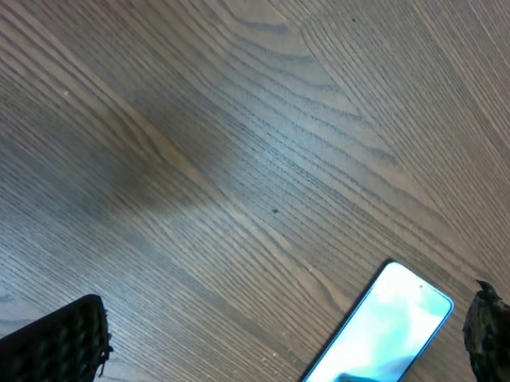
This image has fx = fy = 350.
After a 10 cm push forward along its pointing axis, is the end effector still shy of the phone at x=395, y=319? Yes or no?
Yes.
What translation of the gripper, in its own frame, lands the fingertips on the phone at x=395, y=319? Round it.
5 in right, 8 in down, 7 in forward.
